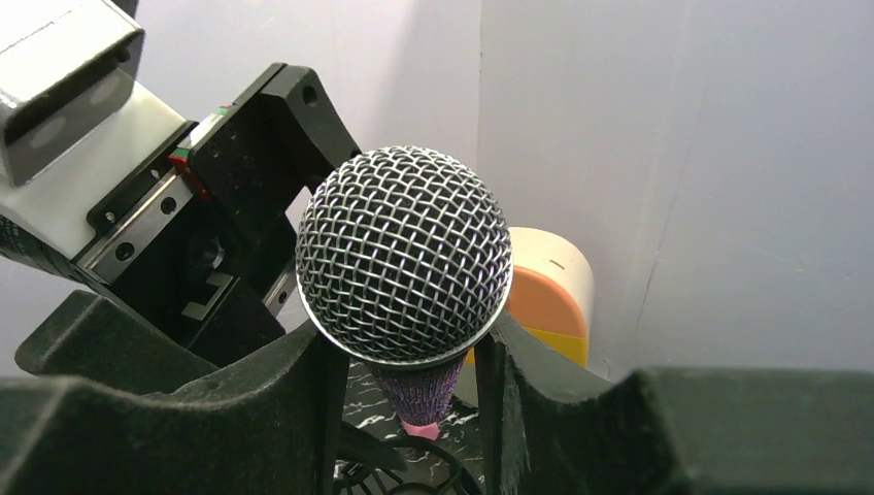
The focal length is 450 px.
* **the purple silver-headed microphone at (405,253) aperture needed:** 0.048 meters
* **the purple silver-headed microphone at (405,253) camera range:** 0.089 meters
